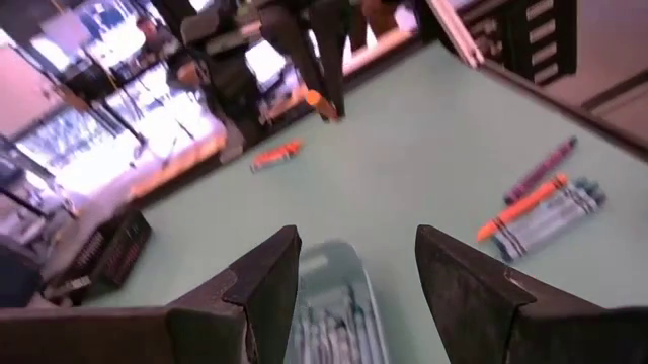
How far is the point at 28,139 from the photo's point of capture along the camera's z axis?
123.08 inches

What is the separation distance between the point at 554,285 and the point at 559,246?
3.3 centimetres

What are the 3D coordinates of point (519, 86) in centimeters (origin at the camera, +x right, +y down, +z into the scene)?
(22.7, -11.6, 38.3)

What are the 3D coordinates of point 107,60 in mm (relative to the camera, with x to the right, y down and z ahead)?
(-2007, -1146, 2975)

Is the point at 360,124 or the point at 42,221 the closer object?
the point at 360,124

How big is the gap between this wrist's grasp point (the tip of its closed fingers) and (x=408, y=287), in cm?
19.4

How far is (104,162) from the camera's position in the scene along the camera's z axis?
328.6cm

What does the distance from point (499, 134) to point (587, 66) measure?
1.69m

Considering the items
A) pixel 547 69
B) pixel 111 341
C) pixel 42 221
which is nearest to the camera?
pixel 111 341

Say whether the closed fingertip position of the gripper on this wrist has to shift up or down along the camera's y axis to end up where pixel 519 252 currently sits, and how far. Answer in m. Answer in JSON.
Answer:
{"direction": "down", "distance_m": 0.033}

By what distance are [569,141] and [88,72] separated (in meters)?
3.75

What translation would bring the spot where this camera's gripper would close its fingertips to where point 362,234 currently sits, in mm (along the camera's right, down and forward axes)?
(28, 33, 240)

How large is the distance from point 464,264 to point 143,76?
3.60 metres

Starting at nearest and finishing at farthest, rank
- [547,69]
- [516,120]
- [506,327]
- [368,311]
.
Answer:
1. [506,327]
2. [368,311]
3. [516,120]
4. [547,69]

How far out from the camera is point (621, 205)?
0.792ft

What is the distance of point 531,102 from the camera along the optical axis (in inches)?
14.03

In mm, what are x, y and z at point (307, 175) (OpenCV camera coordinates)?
(-29, -14, 481)

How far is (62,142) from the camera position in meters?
3.18

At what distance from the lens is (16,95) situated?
3.05m

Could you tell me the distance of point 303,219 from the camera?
1.360 ft

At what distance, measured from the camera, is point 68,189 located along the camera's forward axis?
3.28 meters

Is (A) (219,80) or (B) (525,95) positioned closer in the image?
(B) (525,95)

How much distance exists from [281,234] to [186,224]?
515mm

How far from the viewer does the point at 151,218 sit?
25.81 inches

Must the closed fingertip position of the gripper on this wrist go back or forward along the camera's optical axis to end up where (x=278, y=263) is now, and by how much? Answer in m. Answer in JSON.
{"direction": "back", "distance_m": 0.031}

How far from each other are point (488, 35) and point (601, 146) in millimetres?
345

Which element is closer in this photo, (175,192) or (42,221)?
(175,192)
